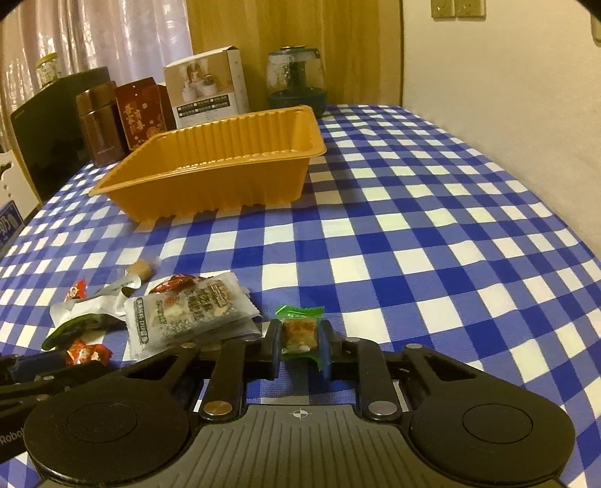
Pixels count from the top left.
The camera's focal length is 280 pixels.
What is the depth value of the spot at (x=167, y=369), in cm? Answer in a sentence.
The spot at (x=167, y=369) has a depth from the camera of 7.8 centimetres.
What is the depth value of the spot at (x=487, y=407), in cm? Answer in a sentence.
The spot at (x=487, y=407) has a depth from the camera of 5.0 centimetres.
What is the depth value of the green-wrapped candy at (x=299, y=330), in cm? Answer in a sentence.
The green-wrapped candy at (x=299, y=330) has a depth from the camera of 13.6 centimetres.
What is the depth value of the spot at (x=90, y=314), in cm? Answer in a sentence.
The spot at (x=90, y=314) has a depth from the camera of 17.6 centimetres.
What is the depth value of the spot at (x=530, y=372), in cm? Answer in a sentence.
The spot at (x=530, y=372) has a depth from the camera of 13.0 centimetres.
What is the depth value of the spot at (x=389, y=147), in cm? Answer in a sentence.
The spot at (x=389, y=147) has a depth from the camera of 41.0 centimetres.
